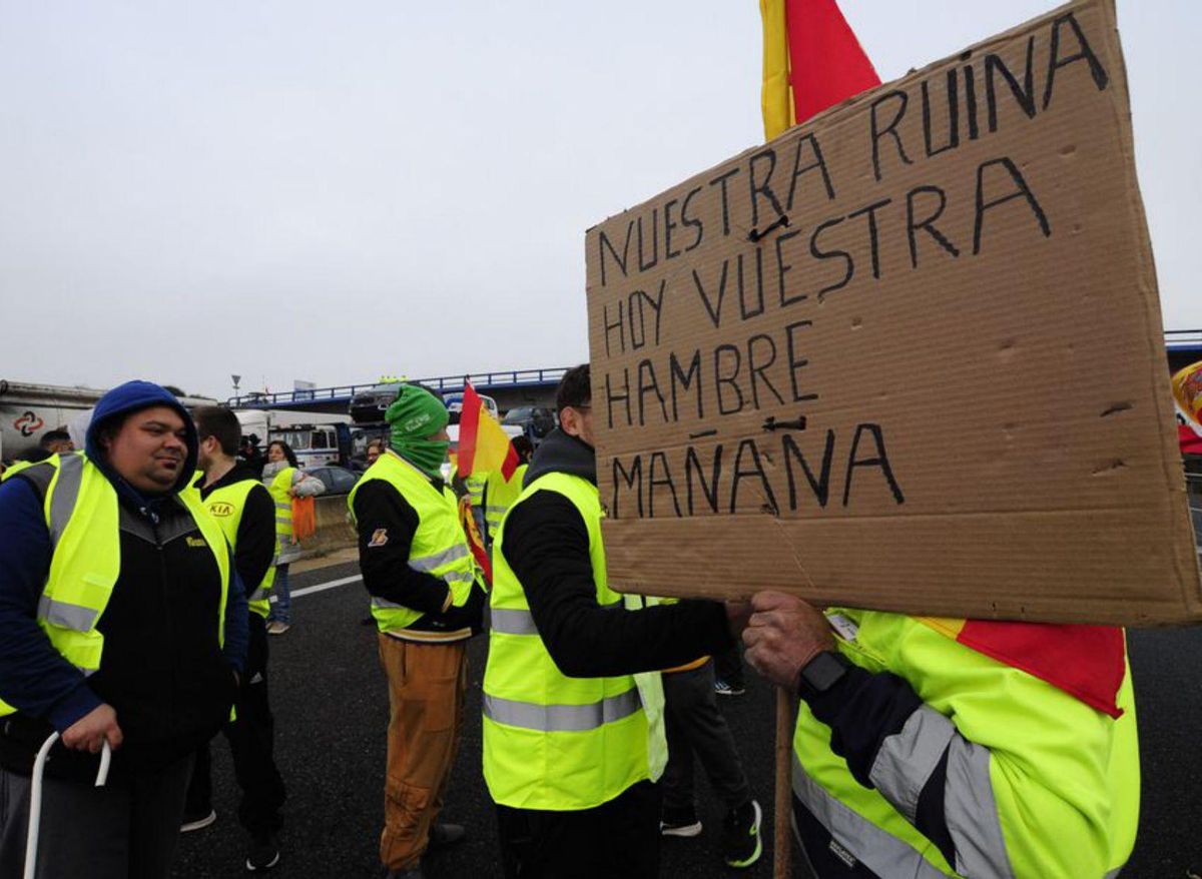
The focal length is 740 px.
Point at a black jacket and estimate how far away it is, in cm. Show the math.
Location: (572, 586)
Edges: (527, 471), (659, 668)
Size in the image = sqrt((659 - 527)^2 + (668 - 471)^2) = 237 px
Actual size: about 48.9 cm
Distance = focal length * actual size / size in the image = 740 * 48.9 / 237 = 152.7 cm
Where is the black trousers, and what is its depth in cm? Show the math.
Location: (246, 747)
Edges: (241, 824), (258, 615)
Size in the image = sqrt((258 - 241)^2 + (824 - 615)^2) = 210 px
Actual size: about 75.8 cm
Distance = focal length * actual size / size in the image = 740 * 75.8 / 210 = 267.1 cm
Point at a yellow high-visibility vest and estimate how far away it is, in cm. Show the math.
Location: (555, 706)
Edges: (536, 481), (575, 810)
Size in the image = sqrt((575 - 536)^2 + (810 - 481)^2) = 331 px
Actual size: about 79.1 cm
Distance = focal length * actual size / size in the image = 740 * 79.1 / 331 = 176.8 cm
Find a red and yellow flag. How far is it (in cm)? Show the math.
Location: (1051, 655)
Edges: (919, 619), (1123, 674)
Size in the image = sqrt((1123 - 919)^2 + (674 - 619)^2) = 211 px
Actual size: about 31.1 cm
Distance = focal length * actual size / size in the image = 740 * 31.1 / 211 = 109.1 cm
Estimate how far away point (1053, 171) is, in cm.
105.3
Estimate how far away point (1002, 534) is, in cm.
108.7
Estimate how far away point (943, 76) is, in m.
1.151
